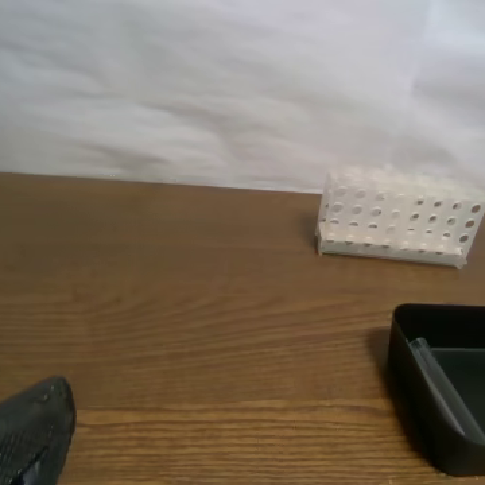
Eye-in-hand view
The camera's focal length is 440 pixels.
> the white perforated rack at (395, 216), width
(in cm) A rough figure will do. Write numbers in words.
Nine centimetres.
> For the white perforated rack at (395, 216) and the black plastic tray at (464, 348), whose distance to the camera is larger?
The white perforated rack.
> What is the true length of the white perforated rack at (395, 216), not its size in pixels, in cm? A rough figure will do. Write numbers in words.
Nineteen centimetres.
